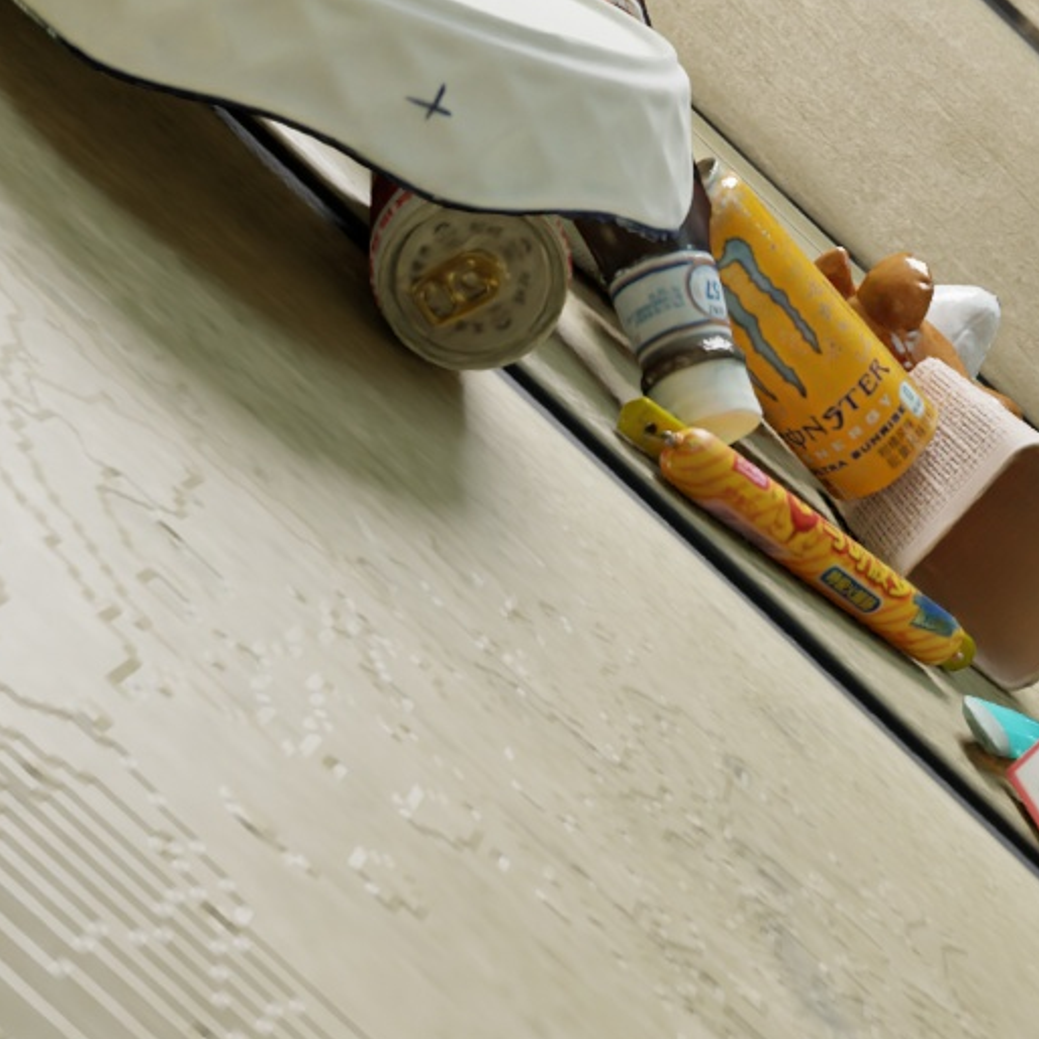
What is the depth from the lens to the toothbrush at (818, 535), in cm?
65.8
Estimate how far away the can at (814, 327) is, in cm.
75.6
